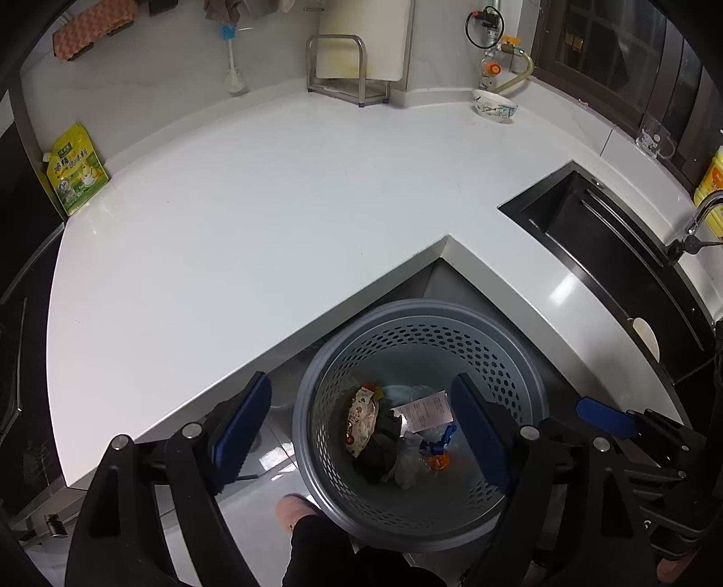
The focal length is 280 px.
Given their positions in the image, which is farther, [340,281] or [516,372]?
[516,372]

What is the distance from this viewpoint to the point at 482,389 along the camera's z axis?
0.345 m

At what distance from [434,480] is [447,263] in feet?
1.117

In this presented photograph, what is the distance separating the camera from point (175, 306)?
20.9 centimetres

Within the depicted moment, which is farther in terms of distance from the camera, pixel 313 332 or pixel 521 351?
pixel 521 351

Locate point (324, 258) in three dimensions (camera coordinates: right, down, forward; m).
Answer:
(-0.033, -0.038, 0.241)

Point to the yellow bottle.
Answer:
(713, 189)

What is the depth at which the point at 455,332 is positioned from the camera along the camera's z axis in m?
0.320

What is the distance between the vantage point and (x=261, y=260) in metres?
0.239

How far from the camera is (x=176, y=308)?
0.682 ft

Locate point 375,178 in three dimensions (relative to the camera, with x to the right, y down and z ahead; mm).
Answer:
(17, -152, 315)

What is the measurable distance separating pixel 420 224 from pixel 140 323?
292mm

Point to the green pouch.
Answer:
(77, 171)

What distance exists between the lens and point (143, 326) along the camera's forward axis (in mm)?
195

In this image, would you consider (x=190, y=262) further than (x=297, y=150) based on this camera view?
No

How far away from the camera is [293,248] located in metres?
0.247

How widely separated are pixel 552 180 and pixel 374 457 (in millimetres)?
552

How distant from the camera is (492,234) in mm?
271

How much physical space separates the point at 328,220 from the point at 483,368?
0.859 feet
